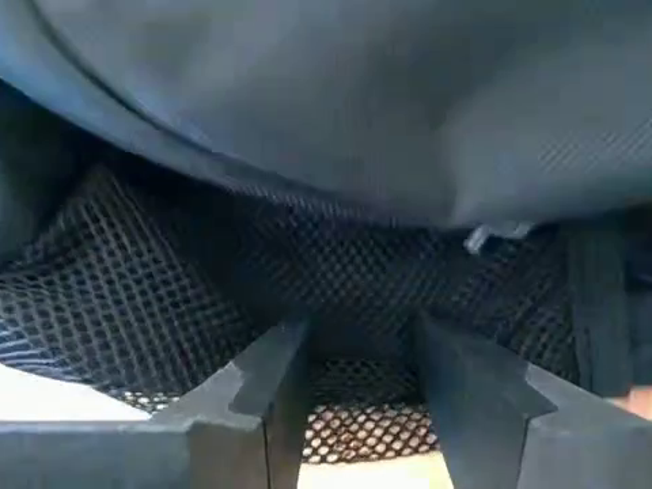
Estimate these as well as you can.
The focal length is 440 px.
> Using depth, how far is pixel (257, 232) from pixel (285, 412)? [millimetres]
That's roughly 45 millimetres.
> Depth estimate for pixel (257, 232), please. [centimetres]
Pixel (257, 232) sits about 10.3 centimetres away.
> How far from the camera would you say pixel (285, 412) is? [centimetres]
Depth: 7.0 centimetres.
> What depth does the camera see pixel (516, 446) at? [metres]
0.060 metres, roughly.
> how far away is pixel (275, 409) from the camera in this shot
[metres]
About 0.063 metres from the camera.
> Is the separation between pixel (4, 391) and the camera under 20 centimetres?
Yes.
